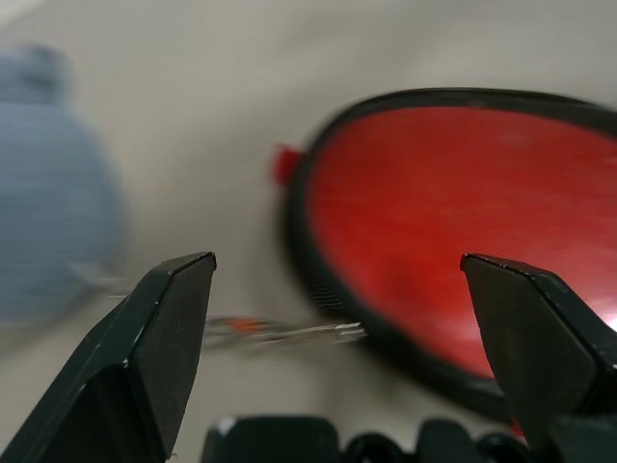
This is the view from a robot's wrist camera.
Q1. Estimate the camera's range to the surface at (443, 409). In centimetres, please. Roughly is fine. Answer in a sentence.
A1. The surface at (443, 409) has a depth from the camera of 12 centimetres.

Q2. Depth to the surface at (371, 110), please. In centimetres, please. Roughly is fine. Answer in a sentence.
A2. The distance from the camera to the surface at (371, 110) is 20 centimetres.

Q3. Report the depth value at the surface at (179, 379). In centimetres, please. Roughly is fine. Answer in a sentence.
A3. Looking through the camera, the surface at (179, 379) is about 7 centimetres away.

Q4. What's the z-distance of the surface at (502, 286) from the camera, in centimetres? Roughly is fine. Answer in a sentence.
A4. From the viewpoint of this photo, the surface at (502, 286) is 8 centimetres away.

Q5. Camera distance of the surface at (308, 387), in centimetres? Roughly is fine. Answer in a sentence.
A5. Measured from the camera, the surface at (308, 387) is 13 centimetres away.

